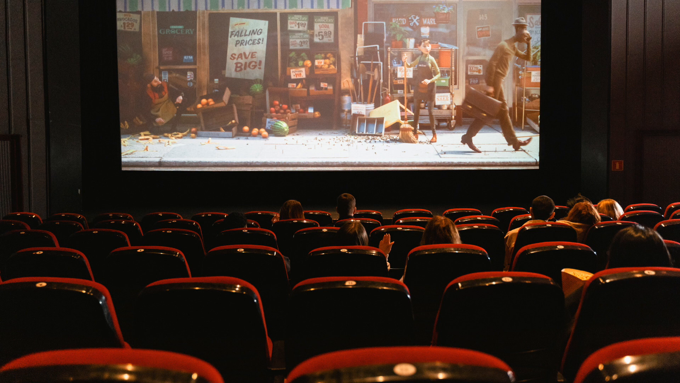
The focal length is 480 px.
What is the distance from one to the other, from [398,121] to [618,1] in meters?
4.47

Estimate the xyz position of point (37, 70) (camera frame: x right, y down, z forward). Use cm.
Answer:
(-498, -199, 796)

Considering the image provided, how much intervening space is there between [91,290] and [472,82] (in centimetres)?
839

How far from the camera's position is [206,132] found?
8781 millimetres

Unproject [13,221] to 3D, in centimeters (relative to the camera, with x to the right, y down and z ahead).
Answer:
(-273, 25, 405)

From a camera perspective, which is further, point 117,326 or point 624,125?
point 624,125

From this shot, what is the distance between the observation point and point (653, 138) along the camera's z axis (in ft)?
28.8

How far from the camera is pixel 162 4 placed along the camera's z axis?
28.1 ft

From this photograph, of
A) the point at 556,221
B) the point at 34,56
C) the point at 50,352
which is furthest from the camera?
the point at 34,56

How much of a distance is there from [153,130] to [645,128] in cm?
897

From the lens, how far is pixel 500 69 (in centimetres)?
884

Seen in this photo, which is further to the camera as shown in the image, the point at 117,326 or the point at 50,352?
the point at 117,326

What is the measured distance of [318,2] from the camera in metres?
8.56

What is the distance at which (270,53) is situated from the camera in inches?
341

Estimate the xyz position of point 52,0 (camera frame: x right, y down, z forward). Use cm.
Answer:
(-480, -318, 808)

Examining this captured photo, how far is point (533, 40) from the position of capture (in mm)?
8883

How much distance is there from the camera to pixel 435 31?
8609 mm

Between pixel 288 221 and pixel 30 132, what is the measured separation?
6125mm

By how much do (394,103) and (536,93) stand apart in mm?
2720

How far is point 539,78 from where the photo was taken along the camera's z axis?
29.5 ft

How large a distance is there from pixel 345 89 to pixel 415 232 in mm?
5542

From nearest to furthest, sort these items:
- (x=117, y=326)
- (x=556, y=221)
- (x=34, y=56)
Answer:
(x=117, y=326), (x=556, y=221), (x=34, y=56)

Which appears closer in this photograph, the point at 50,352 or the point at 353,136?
the point at 50,352
